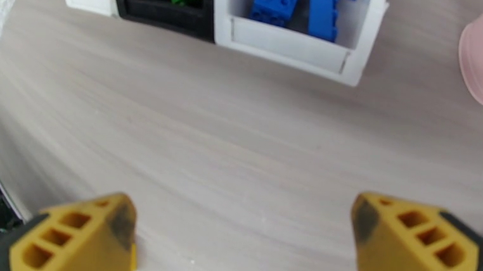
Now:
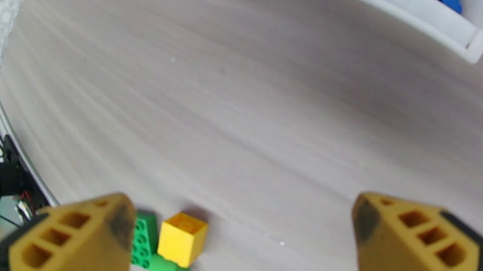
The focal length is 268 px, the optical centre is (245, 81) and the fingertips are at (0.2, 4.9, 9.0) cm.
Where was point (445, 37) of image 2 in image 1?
[312, 67]
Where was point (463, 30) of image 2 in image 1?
[331, 56]
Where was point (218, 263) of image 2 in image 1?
out of view
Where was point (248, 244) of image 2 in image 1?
[166, 261]
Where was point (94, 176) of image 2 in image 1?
[49, 201]
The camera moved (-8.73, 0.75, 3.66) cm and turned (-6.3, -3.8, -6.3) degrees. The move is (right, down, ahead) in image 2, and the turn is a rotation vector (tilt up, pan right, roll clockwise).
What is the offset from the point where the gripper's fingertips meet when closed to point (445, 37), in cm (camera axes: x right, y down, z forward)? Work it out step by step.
Same point in image 1: (312, 67)
Lens distortion: too large to triangulate
Estimated depth ≈ 15.4 cm
Right of the camera ≈ 15.2 cm
Down from the camera ≈ -3.3 cm
Offset = (right, down, depth) − fingertips = (15.2, -3.3, 15.4) − (0.2, 4.9, 9.0) = (15.0, -8.2, 6.4) cm
Would closing now pinch that exact spot? no
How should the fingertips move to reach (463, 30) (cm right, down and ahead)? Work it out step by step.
Same point in image 1: (331, 56)
Lens distortion: too large to triangulate
Estimated depth ≈ 14.2 cm
Right of the camera ≈ 16.4 cm
Down from the camera ≈ -3.8 cm
Offset = (right, down, depth) − fingertips = (16.4, -3.8, 14.2) − (0.2, 4.9, 9.0) = (16.2, -8.7, 5.2) cm
Would closing now pinch that exact spot? no
